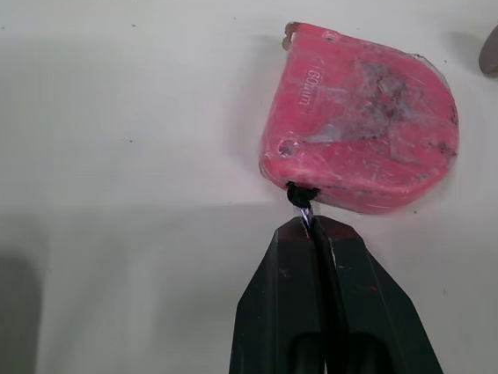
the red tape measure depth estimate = 9.2 centimeters
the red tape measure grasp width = 5.3 centimeters
